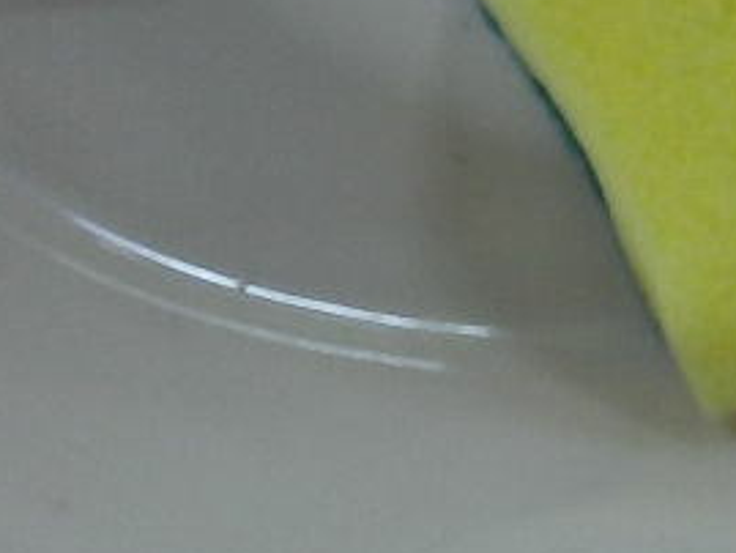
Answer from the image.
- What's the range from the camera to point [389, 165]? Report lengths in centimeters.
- Maybe 16.2 cm.
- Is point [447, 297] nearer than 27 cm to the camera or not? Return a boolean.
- true
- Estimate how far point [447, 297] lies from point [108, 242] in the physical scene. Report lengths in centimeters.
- Straight line: 4.3 cm.
